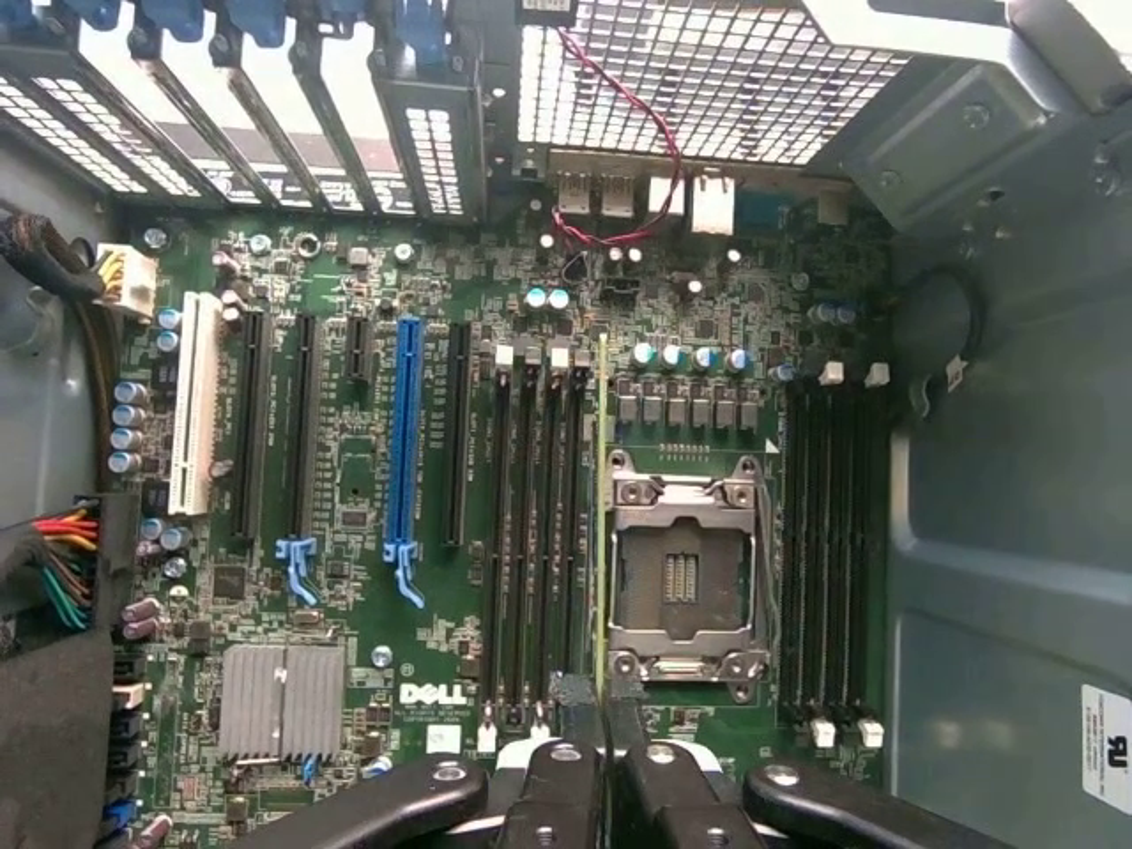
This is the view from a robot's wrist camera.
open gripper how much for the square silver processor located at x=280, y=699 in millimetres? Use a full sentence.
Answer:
The physical width of the square silver processor located at x=280, y=699 comes out to 45 mm.
